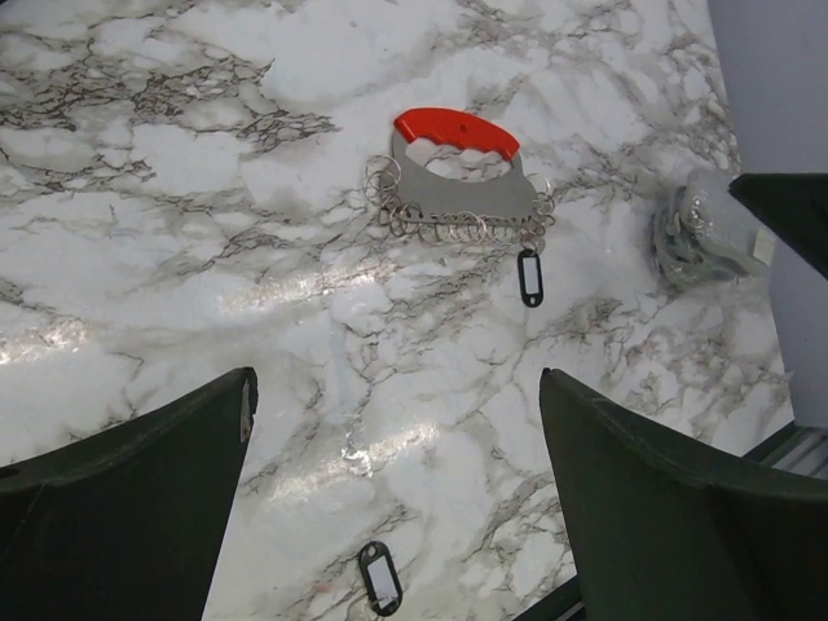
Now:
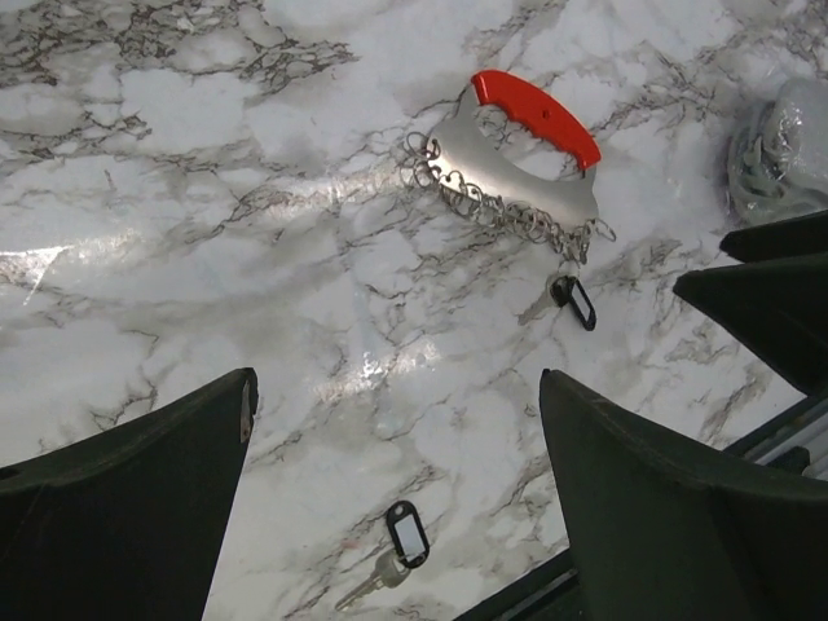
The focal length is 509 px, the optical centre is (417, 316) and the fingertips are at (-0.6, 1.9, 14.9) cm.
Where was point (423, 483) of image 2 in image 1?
[396, 523]
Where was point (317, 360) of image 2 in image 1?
[295, 392]
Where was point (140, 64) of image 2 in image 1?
[151, 119]
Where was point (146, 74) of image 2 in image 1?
[156, 128]
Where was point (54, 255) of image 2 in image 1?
[53, 277]
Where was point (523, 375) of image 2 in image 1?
[488, 417]
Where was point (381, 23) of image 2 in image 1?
[358, 104]
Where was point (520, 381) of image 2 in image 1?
[486, 422]
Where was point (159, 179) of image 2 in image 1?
[159, 216]
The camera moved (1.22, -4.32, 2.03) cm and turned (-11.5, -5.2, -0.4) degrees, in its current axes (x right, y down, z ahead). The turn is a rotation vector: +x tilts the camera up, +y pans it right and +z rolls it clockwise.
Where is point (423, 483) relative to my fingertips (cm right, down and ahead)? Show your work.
Same point in image 1: (396, 523)
Lens distortion: small
Without the rotation = (396, 523) rotated by (11.5, 5.2, 0.4) degrees = (441, 412)
Disparity in y = 412 − 483 = -71 px
Pixels from centre = 412 − 316 = 96 px
Depth = (focal length × move down − pixels from centre × move ahead) / disparity = (509 × (-4.32) − 96 × 2.03) / (-71) = (-2198.88 − 194.88) / (-71) = -2393.76 / (-71) = 33.7 cm
Right of the camera = (x − centre x) × depth / focal length = (423 − 417) × 33.7 / 509 = 0.4 cm
Down from the camera = (y − centre y) × depth / focal length = (483 − 316) × 33.7 / 509 = 11.1 cm
Offset = (right, down, depth) − fingertips = (0.4, 11.1, 33.7) − (-0.6, 1.9, 14.9) = (1.0, 9.2, 18.8) cm
Would the fingertips close on that exact spot? no
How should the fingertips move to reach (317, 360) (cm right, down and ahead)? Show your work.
Same point in image 1: (295, 392)
Lens distortion: small
Without the rotation = (295, 392) rotated by (11.5, 5.2, 0.4) degrees = (344, 288)
Disparity in y = 288 − 360 = -72 px
Pixels from centre = 288 − 316 = -28 px
Depth = (focal length × move down − pixels from centre × move ahead) / disparity = (509 × (-4.32) − (-28) × 2.03) / (-72) = (-2198.88 − (-56.84)) / (-72) = -2142.04 / (-72) = 29.8 cm
Right of the camera = (x − centre x) × depth / focal length = (317 − 417) × 29.8 / 509 = -5.9 cm
Down from the camera = (y − centre y) × depth / focal length = (360 − 316) × 29.8 / 509 = 2.6 cm
Offset = (right, down, depth) − fingertips = (-5.9, 2.6, 29.8) − (-0.6, 1.9, 14.9) = (-5.3, 0.7, 14.9) cm
Would the fingertips close on that exact spot? no
